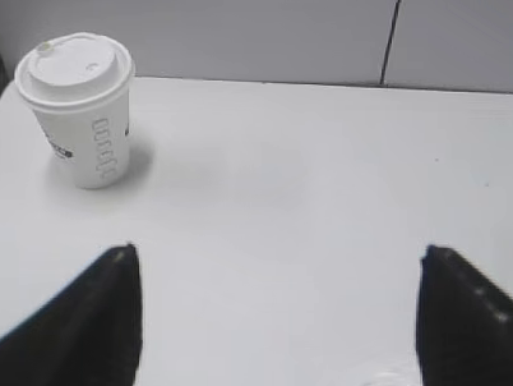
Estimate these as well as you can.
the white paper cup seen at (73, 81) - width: 3 inches
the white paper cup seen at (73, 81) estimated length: 5 inches
